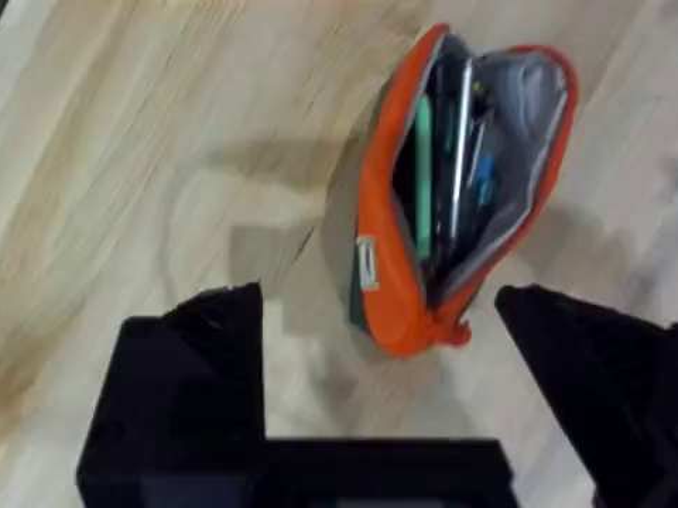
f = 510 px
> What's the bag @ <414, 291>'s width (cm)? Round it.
Somewhere near 10 centimeters.
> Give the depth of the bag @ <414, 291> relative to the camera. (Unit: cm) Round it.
Approximately 32 centimeters.
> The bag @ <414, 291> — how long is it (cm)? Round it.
Roughly 22 centimeters at its longest.
